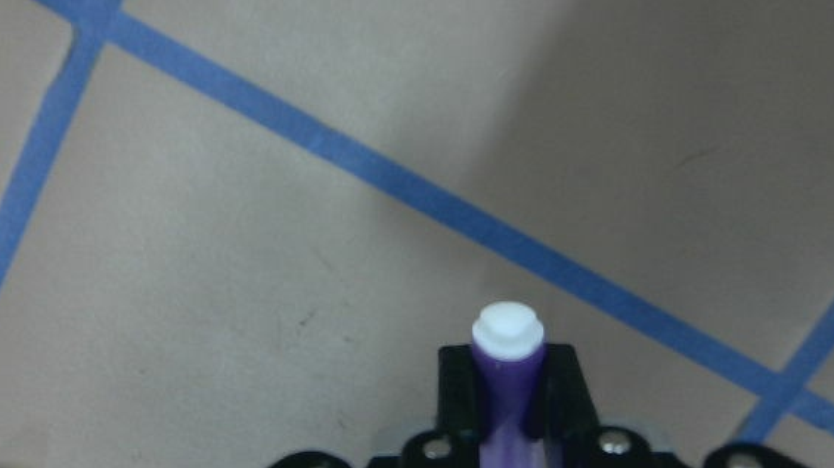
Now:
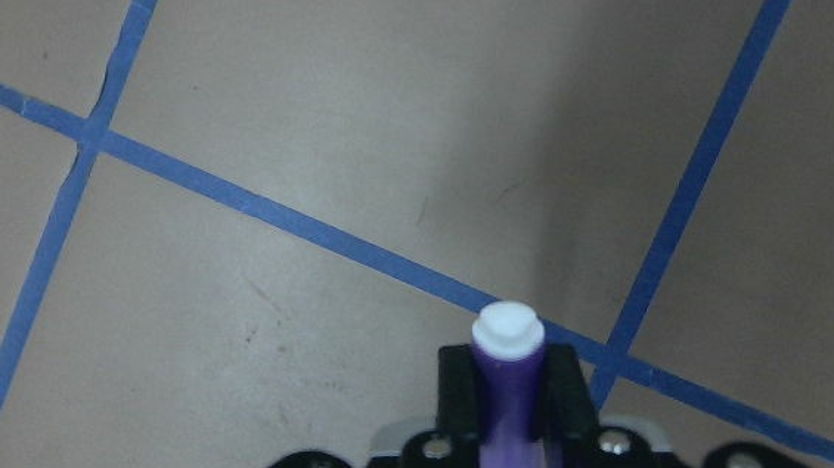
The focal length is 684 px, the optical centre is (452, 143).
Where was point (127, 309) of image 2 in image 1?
[140, 266]
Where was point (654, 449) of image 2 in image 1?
on the gripper
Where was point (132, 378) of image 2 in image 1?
[142, 356]
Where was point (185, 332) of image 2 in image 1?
[217, 305]
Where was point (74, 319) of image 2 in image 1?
[67, 273]
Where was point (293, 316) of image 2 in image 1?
[366, 297]
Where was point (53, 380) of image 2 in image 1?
[36, 348]
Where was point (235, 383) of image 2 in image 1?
[280, 375]
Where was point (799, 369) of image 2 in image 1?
out of view
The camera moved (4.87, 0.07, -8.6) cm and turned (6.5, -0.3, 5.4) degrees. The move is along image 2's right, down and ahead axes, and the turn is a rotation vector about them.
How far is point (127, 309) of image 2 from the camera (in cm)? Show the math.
In image 1: (140, 266)
Lens distortion: small
Corrected for the turn = (140, 266) rotated by (-6.5, 0.3, -5.4) degrees = (152, 378)
Parallax in y = 378 - 309 = 69 px
Pixels from centre = 378 - 143 = 235 px
Depth = (focal length × move down - pixels from centre × move ahead) / parallax = (684 × 0.07 - 235 × (-8.6)) / 69 = (47.88 - (-2021)) / 69 = 2068.88 / 69 = 30.0 cm
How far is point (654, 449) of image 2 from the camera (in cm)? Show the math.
In image 1: it moves with the camera, so can't triangulate
Depth by eye ≈ 11.0 cm
